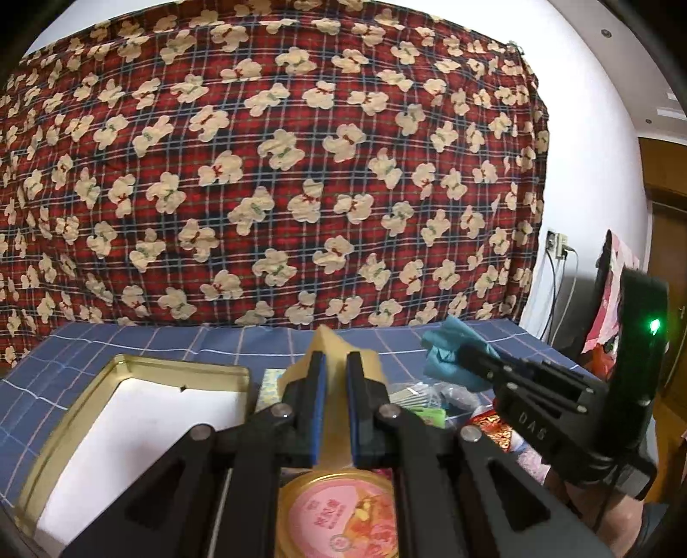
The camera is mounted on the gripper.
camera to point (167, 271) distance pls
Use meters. Relative to the camera, point (167, 271) sits at a depth of 0.397 m.
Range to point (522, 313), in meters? The scene depth at point (522, 313) is 0.668 m.
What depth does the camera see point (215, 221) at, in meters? The range from the camera to point (215, 221) is 0.392 m.
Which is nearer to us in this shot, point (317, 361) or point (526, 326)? Out of point (317, 361) and point (526, 326), closest to the camera is point (317, 361).
